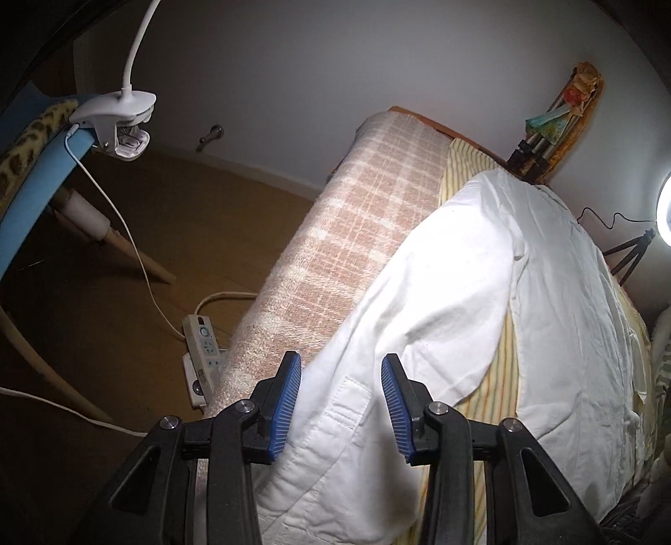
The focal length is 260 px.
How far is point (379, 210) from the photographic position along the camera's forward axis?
0.216 metres

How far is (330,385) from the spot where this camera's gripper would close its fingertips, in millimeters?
16

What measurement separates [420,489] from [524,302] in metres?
0.187

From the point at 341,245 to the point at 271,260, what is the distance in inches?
17.78

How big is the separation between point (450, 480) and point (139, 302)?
0.660m

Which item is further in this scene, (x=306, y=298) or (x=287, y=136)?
(x=287, y=136)

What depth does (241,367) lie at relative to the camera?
13.3cm

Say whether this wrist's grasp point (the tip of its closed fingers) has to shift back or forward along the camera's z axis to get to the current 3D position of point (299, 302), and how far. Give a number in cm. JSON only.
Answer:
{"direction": "forward", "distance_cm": 3.0}

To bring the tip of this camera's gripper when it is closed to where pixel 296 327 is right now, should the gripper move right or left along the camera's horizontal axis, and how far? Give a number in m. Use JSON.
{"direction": "left", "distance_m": 0.024}

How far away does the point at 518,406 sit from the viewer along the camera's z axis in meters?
0.145

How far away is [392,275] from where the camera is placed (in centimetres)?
16.3

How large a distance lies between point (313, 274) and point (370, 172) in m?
0.143

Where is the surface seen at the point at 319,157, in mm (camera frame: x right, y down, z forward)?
(-47, -332, 593)

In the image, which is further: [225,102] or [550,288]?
[225,102]

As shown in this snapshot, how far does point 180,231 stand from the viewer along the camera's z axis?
0.575m

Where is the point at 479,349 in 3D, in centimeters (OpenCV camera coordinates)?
(9.7, 4.2, 15.5)

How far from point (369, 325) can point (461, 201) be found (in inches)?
6.58

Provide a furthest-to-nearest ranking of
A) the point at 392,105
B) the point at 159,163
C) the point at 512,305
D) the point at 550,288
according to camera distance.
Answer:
the point at 159,163
the point at 392,105
the point at 550,288
the point at 512,305

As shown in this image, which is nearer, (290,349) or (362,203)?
(290,349)

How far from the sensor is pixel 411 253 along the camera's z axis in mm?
176

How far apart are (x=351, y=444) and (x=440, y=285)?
11.5 cm

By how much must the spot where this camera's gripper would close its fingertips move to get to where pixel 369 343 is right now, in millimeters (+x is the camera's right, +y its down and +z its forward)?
(18, -5, 8)

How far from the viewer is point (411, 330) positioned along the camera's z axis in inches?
5.92

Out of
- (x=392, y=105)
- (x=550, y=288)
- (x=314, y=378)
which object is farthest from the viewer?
(x=392, y=105)

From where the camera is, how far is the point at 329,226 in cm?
19.6

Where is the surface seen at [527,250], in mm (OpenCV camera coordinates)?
(223, -44, 239)

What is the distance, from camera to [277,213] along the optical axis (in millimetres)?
673
